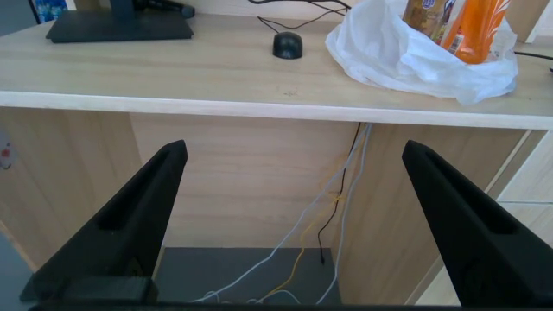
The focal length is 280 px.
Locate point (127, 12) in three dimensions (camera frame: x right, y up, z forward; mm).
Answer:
(-274, 284, 522)

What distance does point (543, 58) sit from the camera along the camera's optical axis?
1.654ft

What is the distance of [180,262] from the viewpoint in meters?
1.16

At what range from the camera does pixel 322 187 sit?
3.347 ft

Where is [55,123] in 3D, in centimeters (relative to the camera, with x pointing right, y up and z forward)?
(-41.8, 7.7, 53.6)

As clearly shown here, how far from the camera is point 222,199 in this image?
107.3 centimetres

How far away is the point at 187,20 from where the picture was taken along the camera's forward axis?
1.979 ft

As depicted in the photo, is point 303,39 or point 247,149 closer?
point 303,39

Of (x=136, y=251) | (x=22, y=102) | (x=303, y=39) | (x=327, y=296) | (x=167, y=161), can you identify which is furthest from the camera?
(x=327, y=296)

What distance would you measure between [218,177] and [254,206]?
197 millimetres

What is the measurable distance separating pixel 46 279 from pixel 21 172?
1.794 ft

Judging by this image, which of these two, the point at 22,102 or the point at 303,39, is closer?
the point at 22,102

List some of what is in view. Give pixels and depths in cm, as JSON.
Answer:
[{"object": "bench", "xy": [173, 78], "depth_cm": 37.2}]

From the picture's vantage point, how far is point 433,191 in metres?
0.11

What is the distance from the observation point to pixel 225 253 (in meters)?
1.20

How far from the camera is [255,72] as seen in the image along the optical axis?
403 millimetres

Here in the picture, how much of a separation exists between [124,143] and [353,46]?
67.5cm

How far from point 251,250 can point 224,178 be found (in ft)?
1.28
